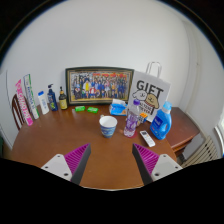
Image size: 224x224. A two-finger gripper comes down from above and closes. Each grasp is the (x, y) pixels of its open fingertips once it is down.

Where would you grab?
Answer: [[99, 129], [116, 128]]

